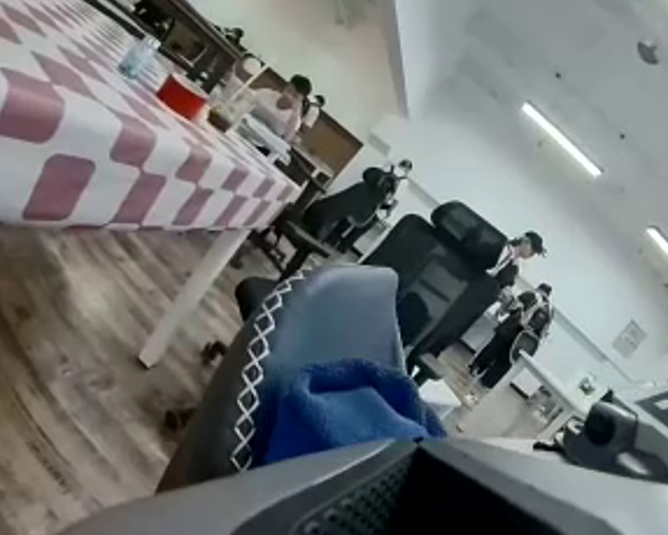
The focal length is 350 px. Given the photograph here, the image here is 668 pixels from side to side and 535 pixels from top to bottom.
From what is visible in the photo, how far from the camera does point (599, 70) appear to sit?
8.684 feet

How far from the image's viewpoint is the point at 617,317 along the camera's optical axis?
4300 millimetres

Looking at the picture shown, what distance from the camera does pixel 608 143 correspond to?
335.8 cm

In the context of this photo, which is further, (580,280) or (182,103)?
(580,280)

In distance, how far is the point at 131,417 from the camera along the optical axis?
935mm

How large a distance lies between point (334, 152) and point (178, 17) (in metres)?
3.951

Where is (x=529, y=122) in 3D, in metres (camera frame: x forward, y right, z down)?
(4.310, 2.729, -2.149)

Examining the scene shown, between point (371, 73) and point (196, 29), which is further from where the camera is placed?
point (371, 73)

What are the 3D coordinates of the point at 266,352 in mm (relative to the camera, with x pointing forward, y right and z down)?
(157, -31, 38)

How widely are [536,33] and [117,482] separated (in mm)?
4622

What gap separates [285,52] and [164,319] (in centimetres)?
535.9

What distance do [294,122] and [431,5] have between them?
1.699 m

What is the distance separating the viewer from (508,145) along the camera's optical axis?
177.96 inches

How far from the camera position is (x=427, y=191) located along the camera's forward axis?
4881mm

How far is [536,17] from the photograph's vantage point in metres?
2.772

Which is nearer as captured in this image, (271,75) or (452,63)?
(452,63)

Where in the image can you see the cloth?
(338, 408)

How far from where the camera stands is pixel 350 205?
7.994 feet
